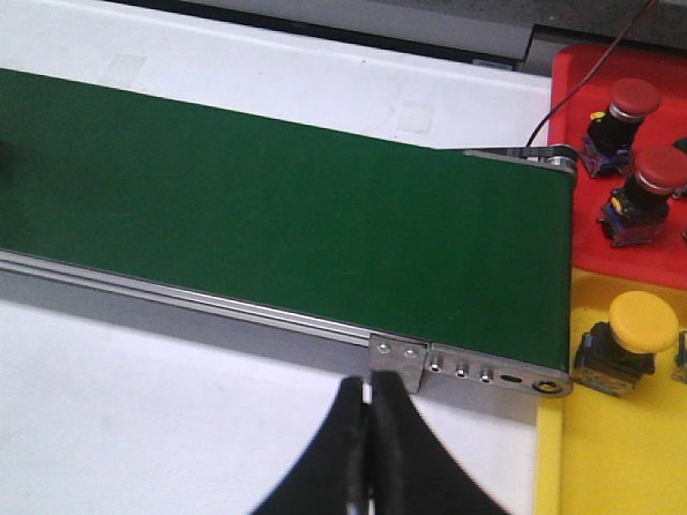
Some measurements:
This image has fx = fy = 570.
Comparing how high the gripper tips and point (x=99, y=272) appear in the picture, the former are lower.
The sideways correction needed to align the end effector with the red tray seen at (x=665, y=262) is 220 mm right.
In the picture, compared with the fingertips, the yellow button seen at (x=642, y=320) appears higher.
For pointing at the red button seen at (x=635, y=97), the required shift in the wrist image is up.
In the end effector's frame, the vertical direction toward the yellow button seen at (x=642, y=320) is down.
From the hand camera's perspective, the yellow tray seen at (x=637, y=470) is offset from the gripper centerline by 167 mm down.
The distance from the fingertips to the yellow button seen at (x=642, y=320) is 250 mm.
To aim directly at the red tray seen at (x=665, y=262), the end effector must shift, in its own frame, down.
